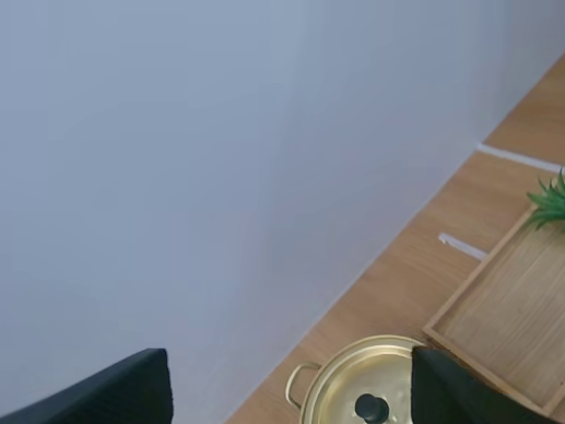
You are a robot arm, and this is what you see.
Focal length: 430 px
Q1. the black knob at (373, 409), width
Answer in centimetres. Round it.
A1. Around 3 centimetres

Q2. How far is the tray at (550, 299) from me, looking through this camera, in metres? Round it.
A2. Around 0.47 metres

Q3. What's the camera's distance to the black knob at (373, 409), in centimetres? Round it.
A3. Around 40 centimetres

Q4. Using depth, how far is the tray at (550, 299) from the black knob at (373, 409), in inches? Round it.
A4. Around 9 inches

